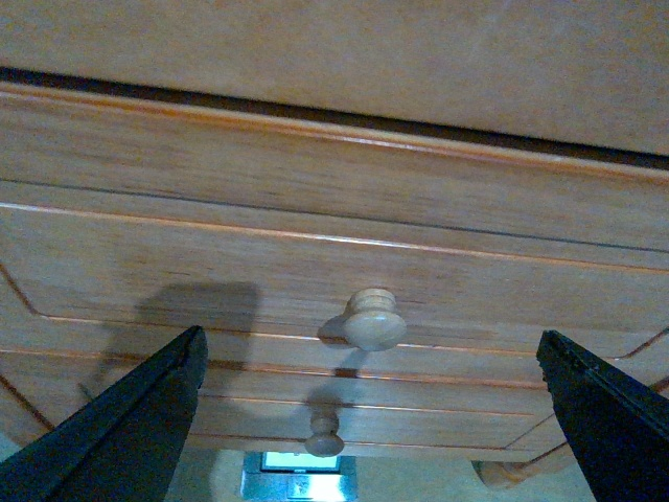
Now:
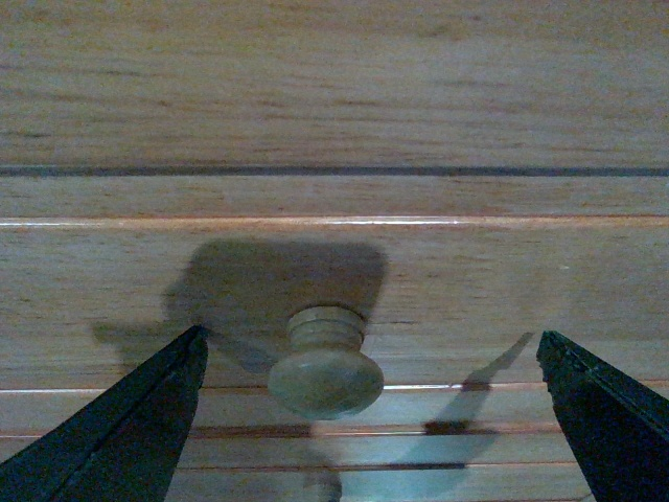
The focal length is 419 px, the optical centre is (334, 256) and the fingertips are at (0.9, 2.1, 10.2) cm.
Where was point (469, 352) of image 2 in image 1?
[450, 325]
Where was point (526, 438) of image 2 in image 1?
[471, 389]
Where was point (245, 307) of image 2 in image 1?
[331, 284]
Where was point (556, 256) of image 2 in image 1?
[503, 274]
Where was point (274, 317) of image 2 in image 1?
[345, 292]
